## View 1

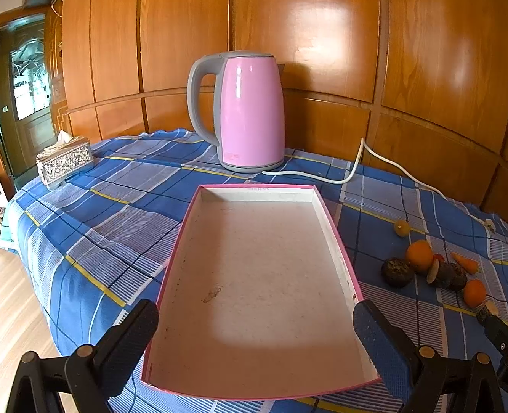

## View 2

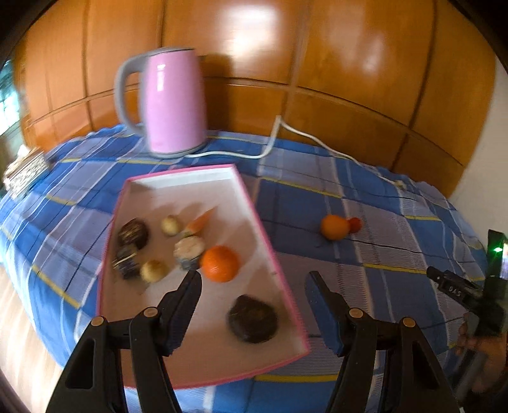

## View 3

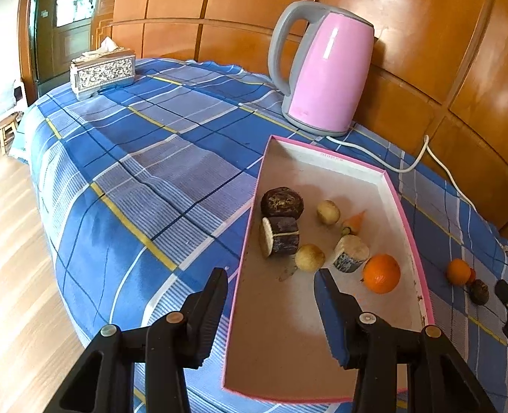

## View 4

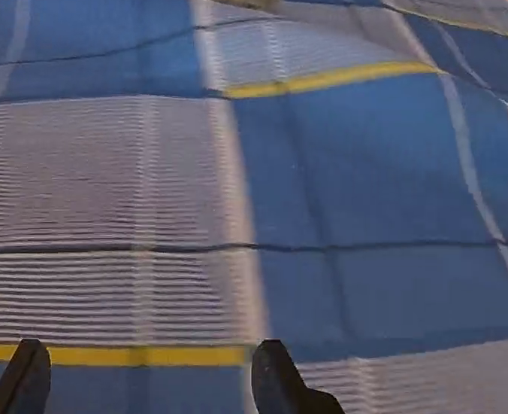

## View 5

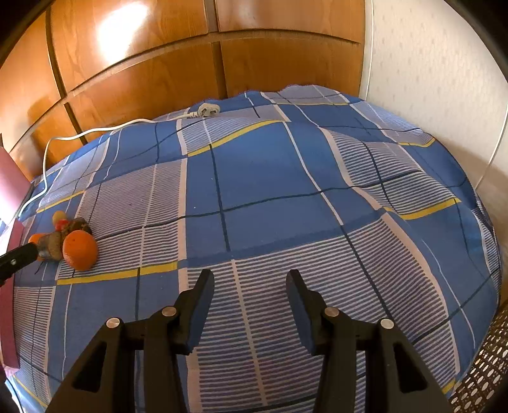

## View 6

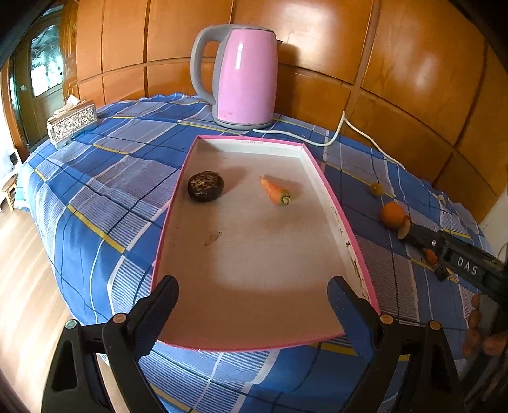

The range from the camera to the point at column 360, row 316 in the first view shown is 91 mm.
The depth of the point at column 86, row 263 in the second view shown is 185 mm.
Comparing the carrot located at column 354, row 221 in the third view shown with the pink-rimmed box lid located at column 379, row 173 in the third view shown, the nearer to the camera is the carrot.
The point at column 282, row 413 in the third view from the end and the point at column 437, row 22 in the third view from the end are 373 mm apart.
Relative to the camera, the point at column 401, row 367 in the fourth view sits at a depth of 157 mm.
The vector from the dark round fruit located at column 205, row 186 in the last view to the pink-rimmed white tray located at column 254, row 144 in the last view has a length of 139 mm.
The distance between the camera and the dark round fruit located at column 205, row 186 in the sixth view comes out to 215 mm.
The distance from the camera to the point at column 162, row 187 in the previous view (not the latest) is 198 mm.
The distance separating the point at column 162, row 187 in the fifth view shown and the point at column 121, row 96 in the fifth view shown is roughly 324 mm.
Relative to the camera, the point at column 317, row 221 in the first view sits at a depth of 328 mm.
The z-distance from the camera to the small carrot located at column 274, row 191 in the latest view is 232 mm.
